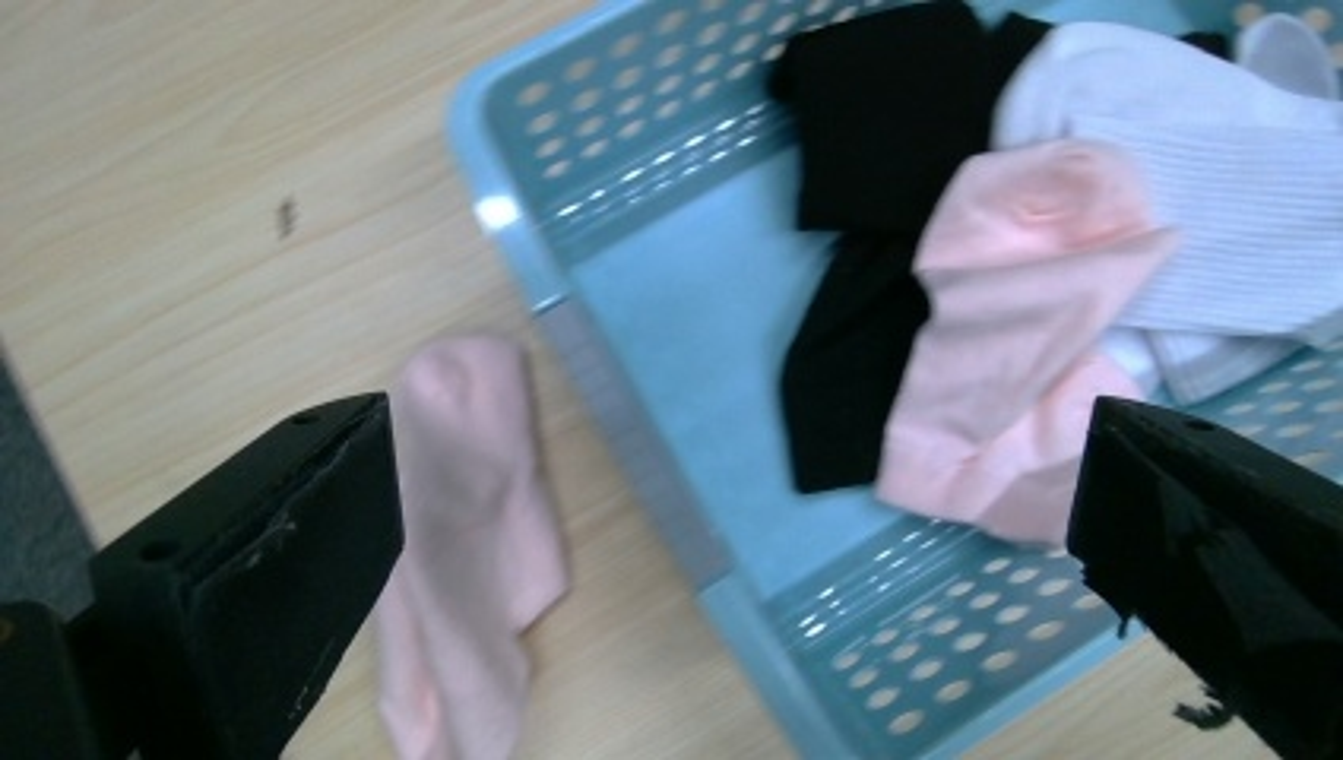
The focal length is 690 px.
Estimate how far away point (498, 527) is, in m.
0.247
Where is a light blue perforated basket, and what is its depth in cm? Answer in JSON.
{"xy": [907, 628], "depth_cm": 22.4}
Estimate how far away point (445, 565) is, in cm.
24.5
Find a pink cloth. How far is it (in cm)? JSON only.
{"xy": [1043, 248], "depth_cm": 23.6}
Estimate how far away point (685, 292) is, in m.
0.258
